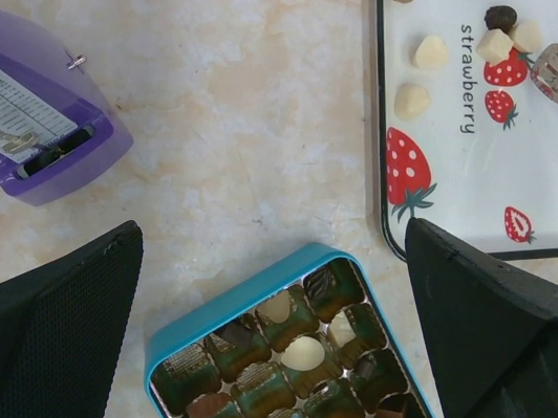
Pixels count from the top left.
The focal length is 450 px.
Are my fingertips within 10 centimetres of the box at 240,298? (Y/N)

N

I need to know whether the tray at 492,202 is less than 20 centimetres from the hand's fingertips. (Y/N)

N

